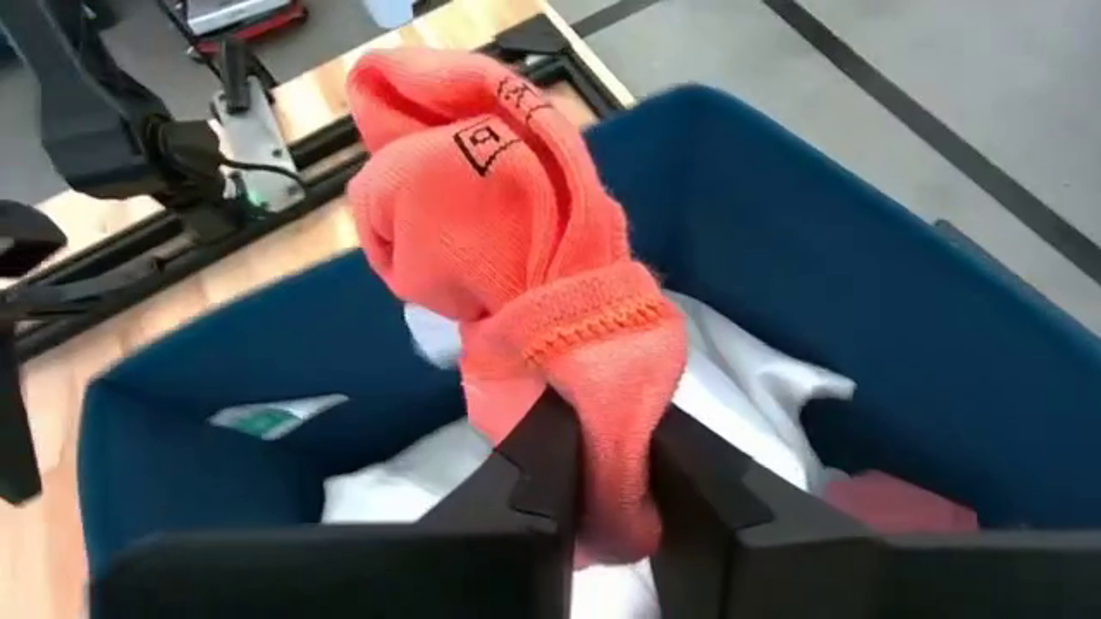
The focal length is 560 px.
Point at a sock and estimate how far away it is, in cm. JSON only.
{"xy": [491, 222], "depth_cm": 9.8}
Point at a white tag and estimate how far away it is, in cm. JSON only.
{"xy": [265, 420], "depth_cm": 24.9}
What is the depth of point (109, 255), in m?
0.526
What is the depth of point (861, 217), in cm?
18.9
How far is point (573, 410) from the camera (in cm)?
9.3
